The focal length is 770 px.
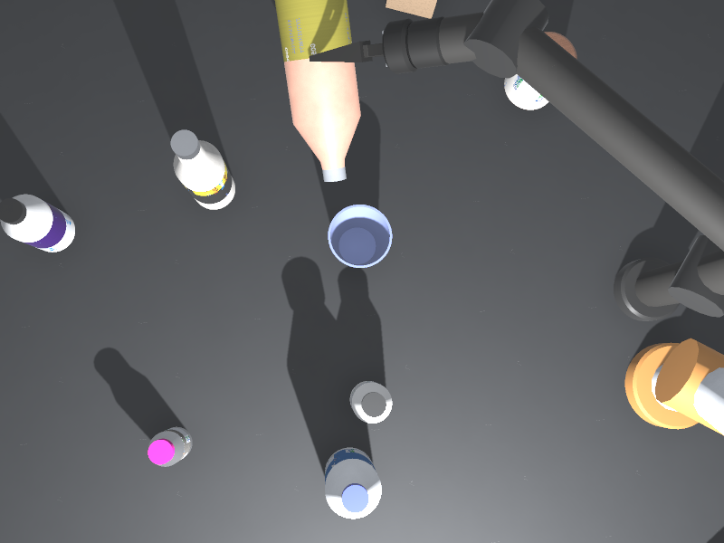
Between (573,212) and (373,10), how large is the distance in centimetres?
41.3

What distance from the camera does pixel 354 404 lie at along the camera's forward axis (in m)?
0.968

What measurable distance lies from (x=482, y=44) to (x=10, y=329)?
0.724 metres

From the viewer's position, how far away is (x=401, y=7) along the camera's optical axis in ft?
3.651

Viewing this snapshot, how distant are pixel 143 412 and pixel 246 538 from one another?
219 mm

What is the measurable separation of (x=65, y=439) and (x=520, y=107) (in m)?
0.784

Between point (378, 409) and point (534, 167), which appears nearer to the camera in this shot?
point (378, 409)

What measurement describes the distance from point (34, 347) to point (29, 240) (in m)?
0.169

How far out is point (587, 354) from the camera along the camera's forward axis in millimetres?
1081

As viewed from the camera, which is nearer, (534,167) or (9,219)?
(9,219)

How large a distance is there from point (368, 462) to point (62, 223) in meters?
0.508

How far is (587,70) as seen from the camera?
0.818m

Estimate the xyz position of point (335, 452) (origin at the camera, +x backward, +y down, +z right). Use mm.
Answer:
(-1042, 246, -36)

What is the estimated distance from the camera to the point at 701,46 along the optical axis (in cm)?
114.1

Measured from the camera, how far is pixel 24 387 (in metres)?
1.038

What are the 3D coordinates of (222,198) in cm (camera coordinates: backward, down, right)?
(-103.3, -9.8, -18.8)

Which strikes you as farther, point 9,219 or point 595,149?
point 595,149

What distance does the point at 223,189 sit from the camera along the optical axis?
100.2 cm

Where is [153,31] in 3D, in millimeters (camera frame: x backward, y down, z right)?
(-1104, -345, -300)

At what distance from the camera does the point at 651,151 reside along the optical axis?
2.566 feet

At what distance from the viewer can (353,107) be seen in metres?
0.958
